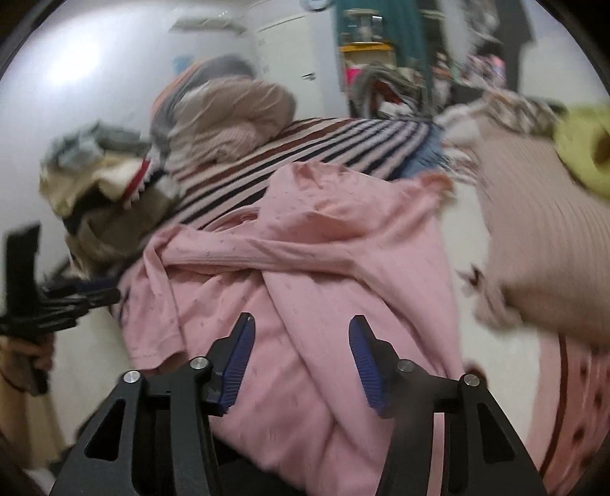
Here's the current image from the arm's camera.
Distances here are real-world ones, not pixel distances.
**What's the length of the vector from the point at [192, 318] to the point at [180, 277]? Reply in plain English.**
Going straight from the point at [192, 318] to the point at [180, 277] covers 6.9 cm.

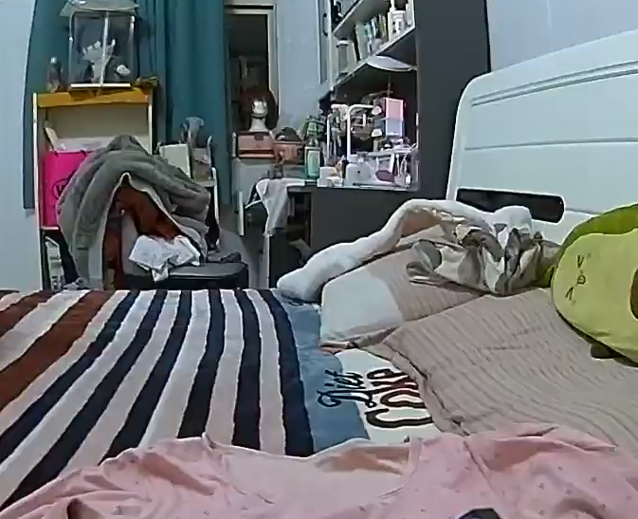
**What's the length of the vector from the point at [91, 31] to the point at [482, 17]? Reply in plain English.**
Going straight from the point at [91, 31] to the point at [482, 17] covers 201.7 cm.

